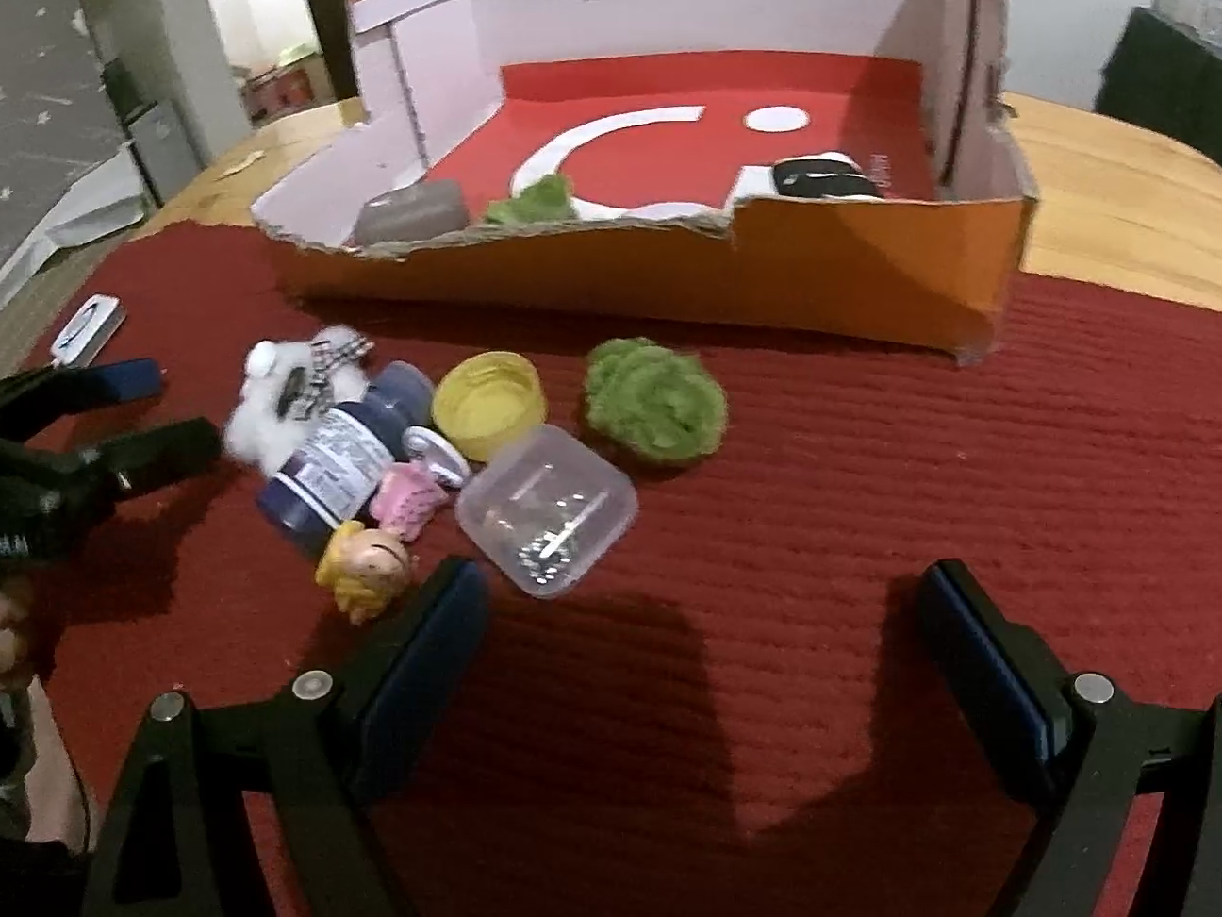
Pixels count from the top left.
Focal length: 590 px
Q1. If the green pompom is towed to the right on screen, is it being pulled toward the blue bottle seen at x=346, y=454?
Options: no | yes
A1. no

Q2. From this camera angle, which side of the green pompom should you search to find the white plush: left or right?
Options: left | right
A2. left

Q3. To drag a cursor across this photo from the white plush to the yellow cap seen at x=492, y=402, which way would you move the mouse, left or right?
Options: right | left
A3. right

